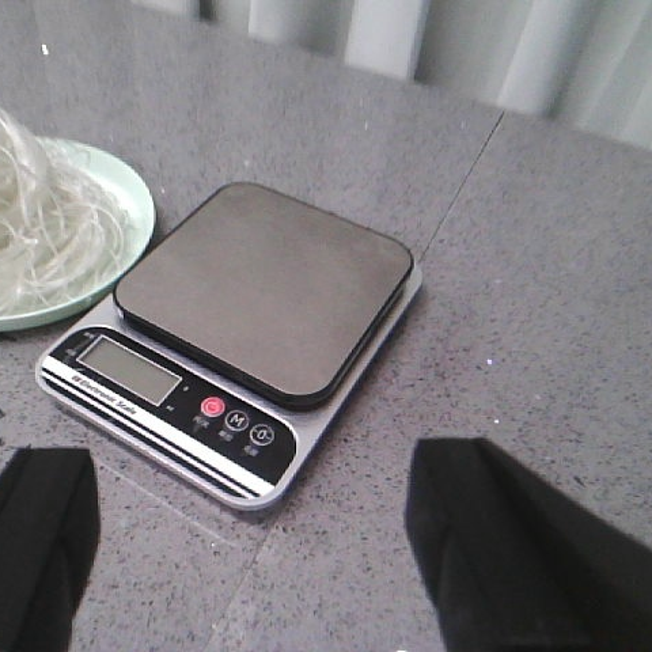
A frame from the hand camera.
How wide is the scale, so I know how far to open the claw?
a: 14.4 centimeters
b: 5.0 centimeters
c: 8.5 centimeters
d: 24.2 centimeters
a
